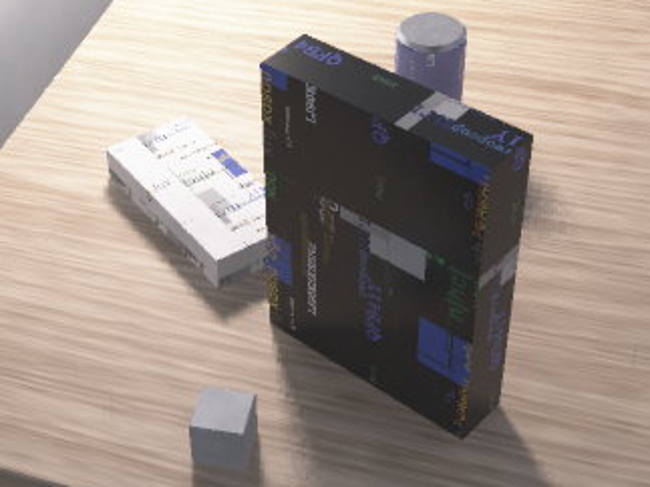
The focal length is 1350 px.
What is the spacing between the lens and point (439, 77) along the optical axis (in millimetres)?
1282

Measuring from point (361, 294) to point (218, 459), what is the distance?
16.9cm

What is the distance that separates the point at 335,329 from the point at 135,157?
300 millimetres

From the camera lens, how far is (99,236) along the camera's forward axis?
1250 millimetres

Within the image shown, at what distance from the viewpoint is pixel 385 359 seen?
107.9cm

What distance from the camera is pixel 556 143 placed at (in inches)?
53.19

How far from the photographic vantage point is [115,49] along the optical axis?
1484 mm

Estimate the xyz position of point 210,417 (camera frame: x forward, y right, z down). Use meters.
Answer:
(1.028, -0.087, 0.133)

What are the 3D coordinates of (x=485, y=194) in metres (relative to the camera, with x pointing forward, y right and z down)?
(0.905, 0.105, -0.032)

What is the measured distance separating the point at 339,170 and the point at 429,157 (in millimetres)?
92

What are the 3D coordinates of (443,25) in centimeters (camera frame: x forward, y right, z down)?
(128.9, 11.1, -20.5)

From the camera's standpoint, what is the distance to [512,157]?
90.8cm

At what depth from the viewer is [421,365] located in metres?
1.052

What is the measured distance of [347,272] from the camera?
1.052m

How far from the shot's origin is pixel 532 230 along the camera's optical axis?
4.119ft

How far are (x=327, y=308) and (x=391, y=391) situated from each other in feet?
0.275

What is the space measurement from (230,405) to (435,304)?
0.176 metres
